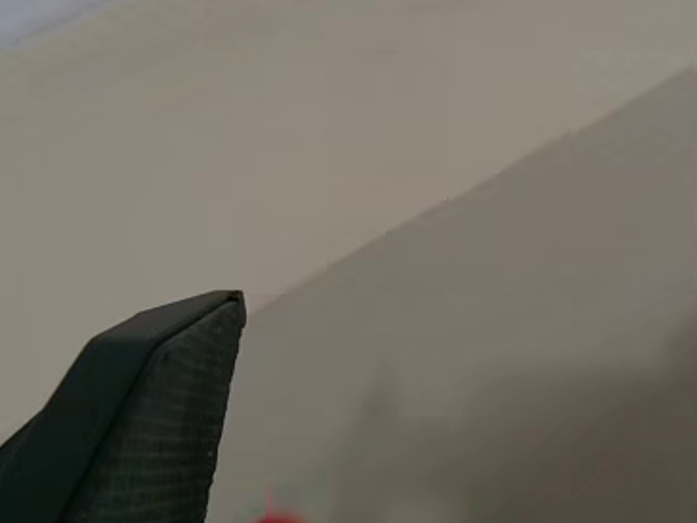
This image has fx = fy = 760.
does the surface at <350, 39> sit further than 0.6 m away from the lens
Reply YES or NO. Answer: NO.
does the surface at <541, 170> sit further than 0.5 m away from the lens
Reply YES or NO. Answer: NO.
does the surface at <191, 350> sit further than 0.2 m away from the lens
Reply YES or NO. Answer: NO.
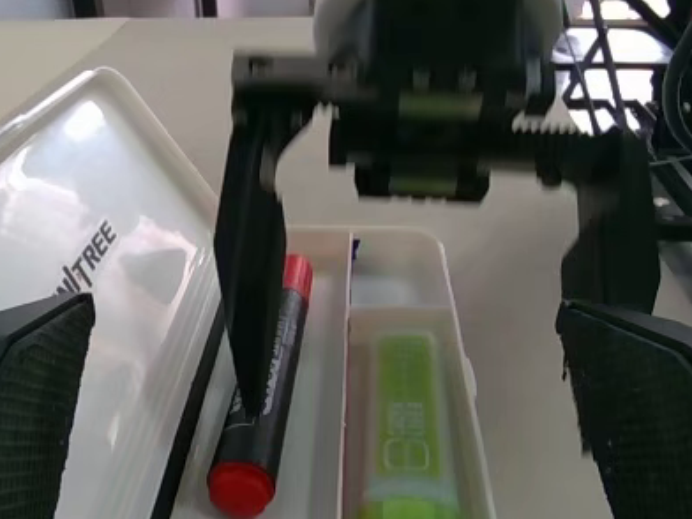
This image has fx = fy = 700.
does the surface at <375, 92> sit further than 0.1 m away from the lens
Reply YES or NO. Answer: YES.
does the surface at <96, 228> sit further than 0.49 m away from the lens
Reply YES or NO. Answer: NO.
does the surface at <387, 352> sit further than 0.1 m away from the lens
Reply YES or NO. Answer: YES.
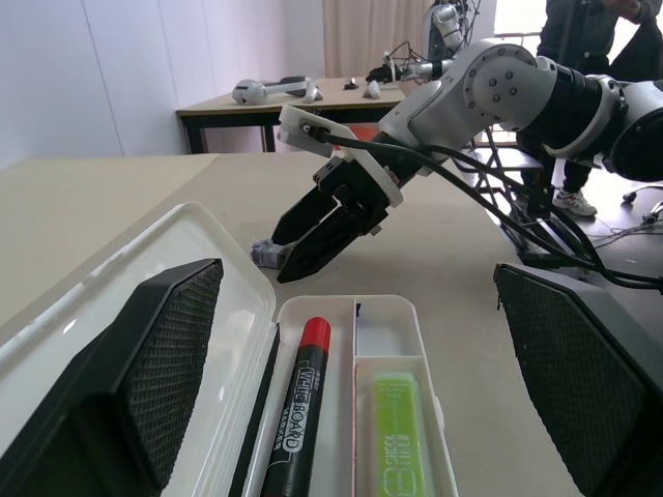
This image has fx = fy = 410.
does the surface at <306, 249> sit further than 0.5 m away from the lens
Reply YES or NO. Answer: NO.
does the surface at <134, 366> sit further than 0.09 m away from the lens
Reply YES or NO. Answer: NO.
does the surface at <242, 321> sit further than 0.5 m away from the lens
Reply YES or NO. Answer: NO.
